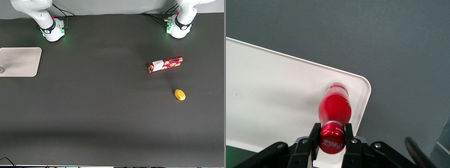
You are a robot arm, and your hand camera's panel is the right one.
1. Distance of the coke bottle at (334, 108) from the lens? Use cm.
I'd say 17.5 cm.
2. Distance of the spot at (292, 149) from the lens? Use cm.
I'd say 10.5 cm.
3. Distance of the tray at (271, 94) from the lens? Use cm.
I'd say 31.5 cm.
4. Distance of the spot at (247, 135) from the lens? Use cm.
I'd say 33.5 cm.
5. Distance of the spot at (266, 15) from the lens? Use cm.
I'd say 28.3 cm.
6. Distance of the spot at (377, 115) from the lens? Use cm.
I'd say 32.8 cm.
